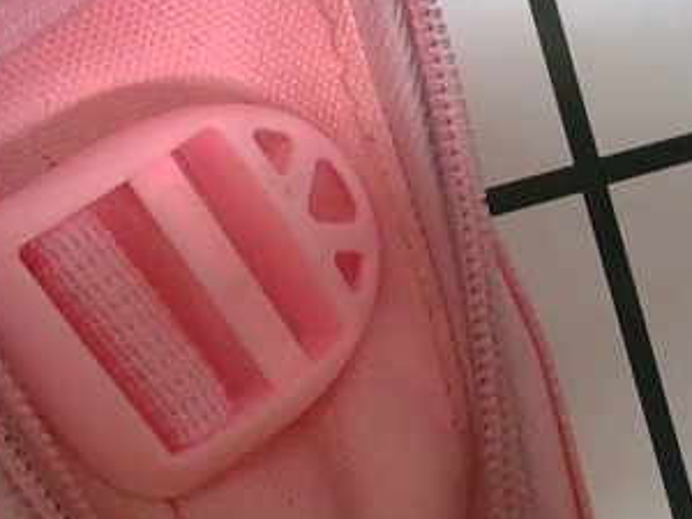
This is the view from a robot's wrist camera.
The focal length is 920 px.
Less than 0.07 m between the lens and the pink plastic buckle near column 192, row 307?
No.

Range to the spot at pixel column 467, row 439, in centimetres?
10.6 cm.

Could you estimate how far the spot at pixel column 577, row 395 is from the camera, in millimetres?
125 mm.

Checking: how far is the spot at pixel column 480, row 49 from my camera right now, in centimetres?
12.8 cm.

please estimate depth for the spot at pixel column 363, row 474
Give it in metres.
0.104 m.

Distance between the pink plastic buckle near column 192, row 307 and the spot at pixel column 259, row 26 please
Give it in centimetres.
3.4 cm.

